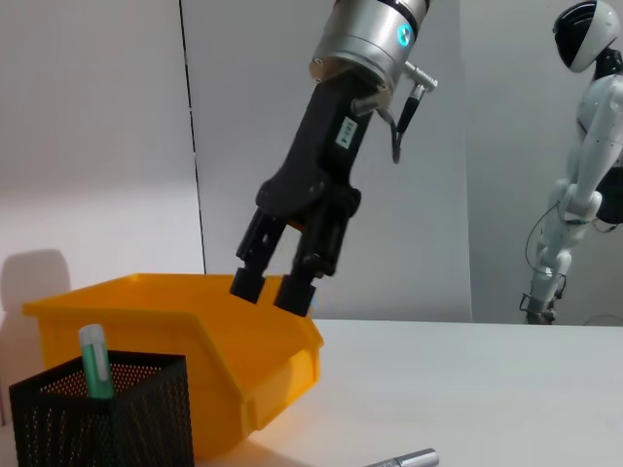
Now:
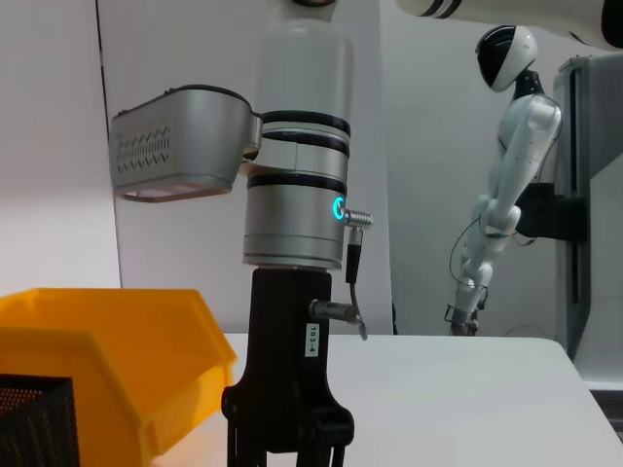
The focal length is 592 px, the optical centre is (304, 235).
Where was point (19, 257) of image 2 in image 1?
[118, 246]
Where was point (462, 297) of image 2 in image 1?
[539, 285]
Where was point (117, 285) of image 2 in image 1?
[202, 271]
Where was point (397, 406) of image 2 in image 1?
[482, 392]
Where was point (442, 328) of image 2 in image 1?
[517, 317]
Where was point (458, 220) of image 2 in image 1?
[534, 206]
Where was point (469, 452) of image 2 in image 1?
[559, 438]
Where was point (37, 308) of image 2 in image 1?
[139, 292]
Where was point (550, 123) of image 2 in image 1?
out of view
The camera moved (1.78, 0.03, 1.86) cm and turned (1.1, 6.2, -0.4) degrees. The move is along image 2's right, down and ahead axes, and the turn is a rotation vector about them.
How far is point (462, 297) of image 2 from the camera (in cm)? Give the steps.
Same point in image 1: (539, 285)
Lens distortion: small
With the camera's turn undone = (539, 285) rotated by (-1.1, -6.2, 0.4) degrees = (468, 296)
Shift in x = 468 - 462 = 6 px, too small to triangulate
Depth ≈ 188.5 cm
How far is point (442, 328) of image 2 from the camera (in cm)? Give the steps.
Same point in image 1: (517, 317)
Lens distortion: small
With the camera's turn undone = (517, 317) rotated by (-1.1, -6.2, 0.4) degrees = (447, 327)
Shift in x = 447 - 442 = 5 px, too small to triangulate
Depth ≈ 247.0 cm
